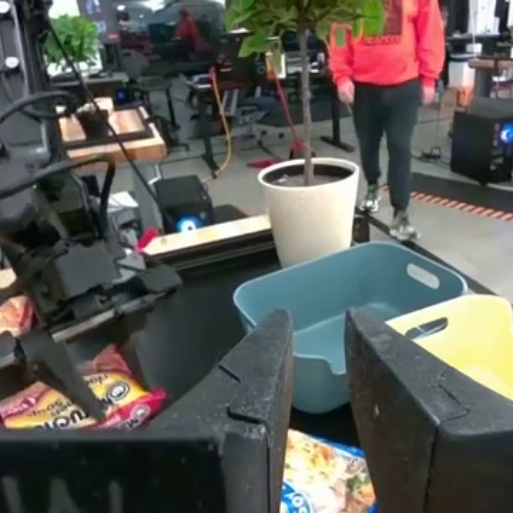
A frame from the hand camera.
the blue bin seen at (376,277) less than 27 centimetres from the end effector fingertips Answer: no
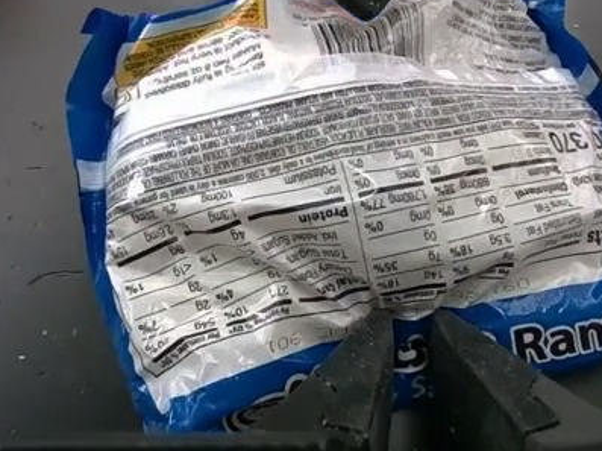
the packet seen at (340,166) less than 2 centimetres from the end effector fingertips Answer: no
